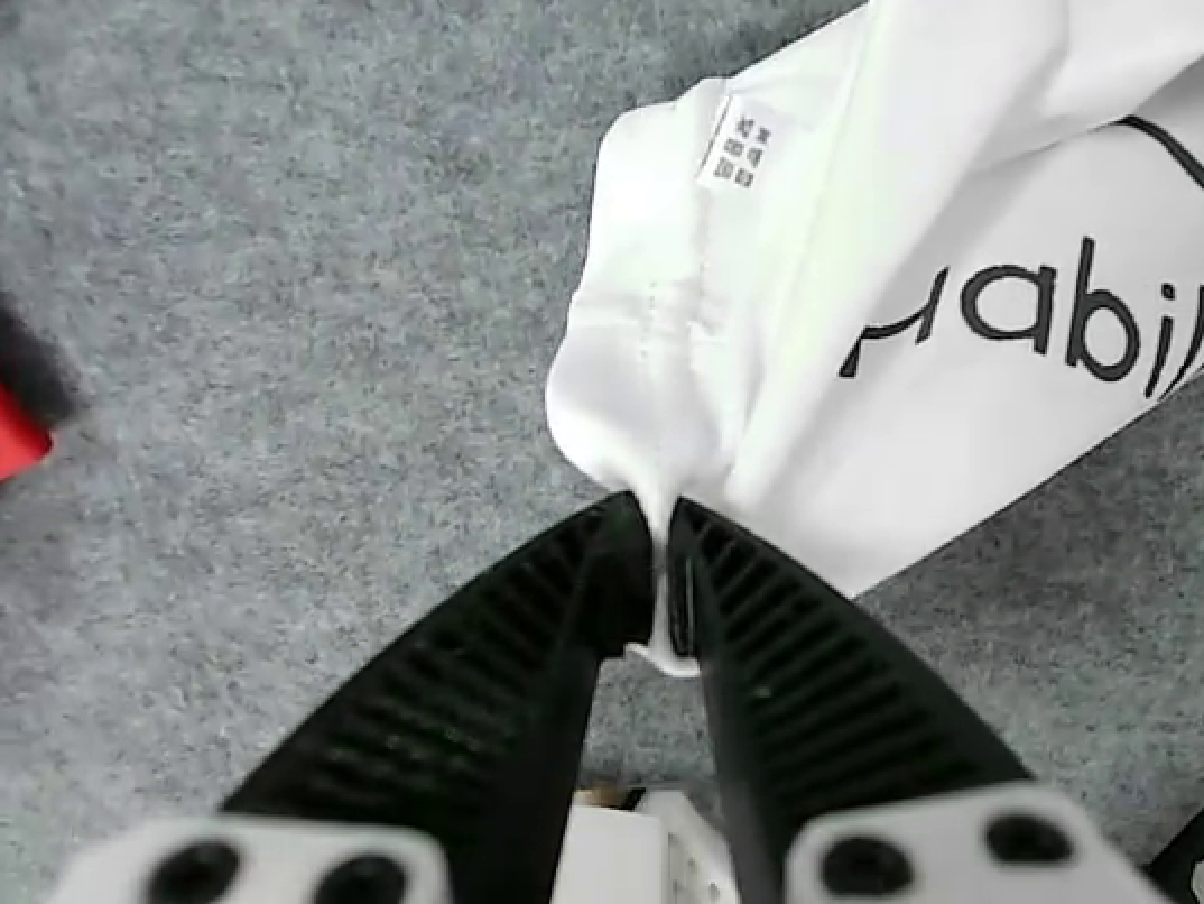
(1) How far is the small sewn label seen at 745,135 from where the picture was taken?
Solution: 0.17 m
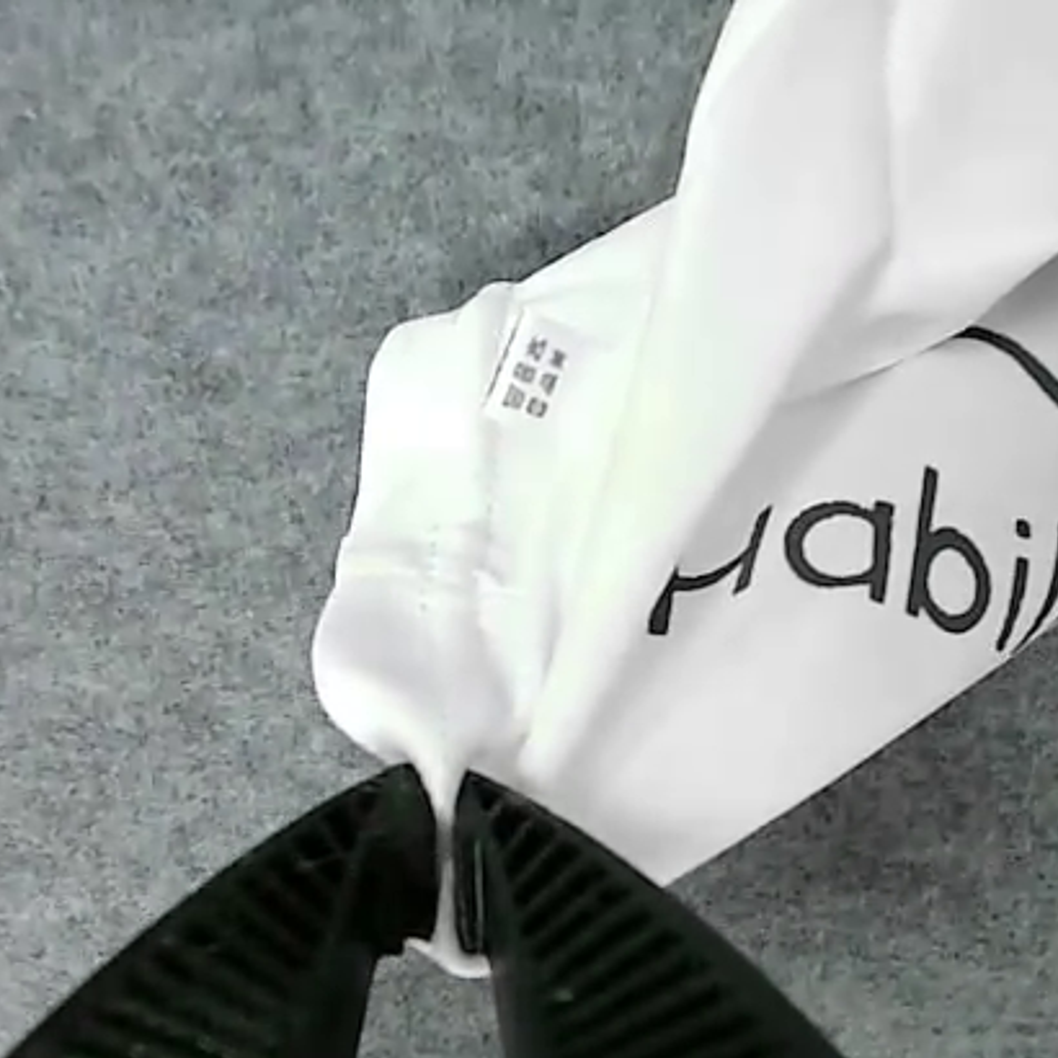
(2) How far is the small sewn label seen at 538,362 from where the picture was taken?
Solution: 0.17 m
